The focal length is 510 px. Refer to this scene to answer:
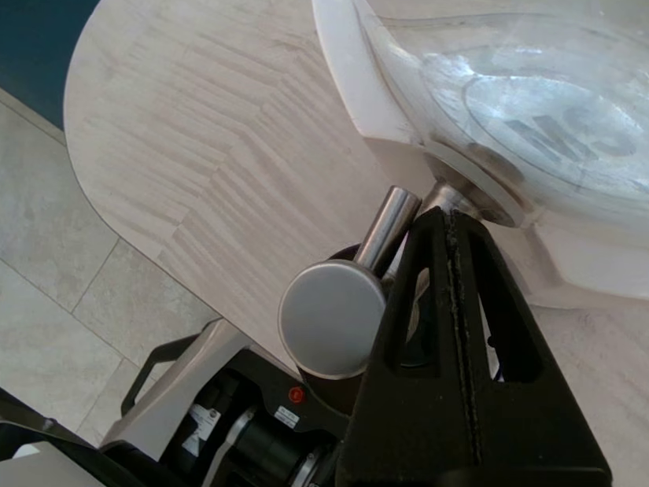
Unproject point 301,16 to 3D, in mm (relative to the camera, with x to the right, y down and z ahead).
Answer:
(-18, -186, 422)

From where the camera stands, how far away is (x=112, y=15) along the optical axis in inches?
18.74

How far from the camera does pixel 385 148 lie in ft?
0.455

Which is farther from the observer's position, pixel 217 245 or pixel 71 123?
pixel 71 123

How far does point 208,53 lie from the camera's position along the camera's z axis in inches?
17.44

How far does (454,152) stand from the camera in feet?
0.426

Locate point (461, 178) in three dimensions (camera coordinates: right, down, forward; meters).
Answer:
(0.037, -0.017, 0.132)

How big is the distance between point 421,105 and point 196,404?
3.189ft

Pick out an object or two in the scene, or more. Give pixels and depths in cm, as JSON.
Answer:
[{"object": "tap", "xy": [333, 319], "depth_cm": 12.6}]

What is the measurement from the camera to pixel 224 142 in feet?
1.406

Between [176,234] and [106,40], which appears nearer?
[176,234]

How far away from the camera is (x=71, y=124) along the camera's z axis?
0.476m

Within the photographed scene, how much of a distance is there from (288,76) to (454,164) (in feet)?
1.035

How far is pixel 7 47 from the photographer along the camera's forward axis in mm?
928

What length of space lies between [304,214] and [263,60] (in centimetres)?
13.5

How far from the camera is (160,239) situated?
436 mm

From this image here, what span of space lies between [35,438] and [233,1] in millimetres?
450

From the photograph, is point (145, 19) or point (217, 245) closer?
point (217, 245)
